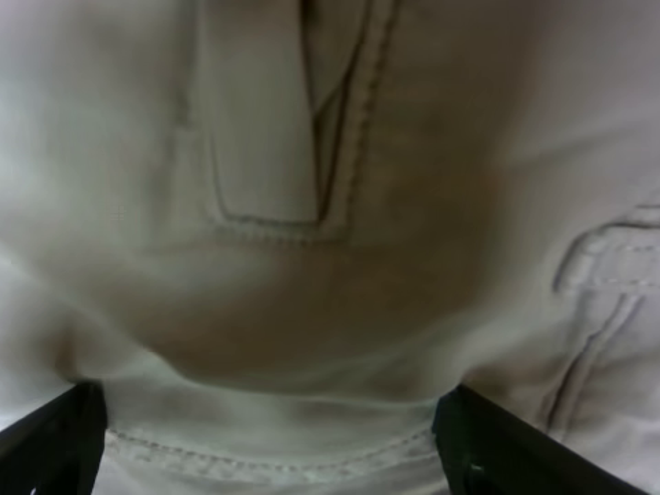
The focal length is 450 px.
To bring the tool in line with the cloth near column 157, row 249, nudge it left.
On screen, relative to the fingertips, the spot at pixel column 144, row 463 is lower.
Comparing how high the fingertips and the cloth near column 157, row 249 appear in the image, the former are lower.
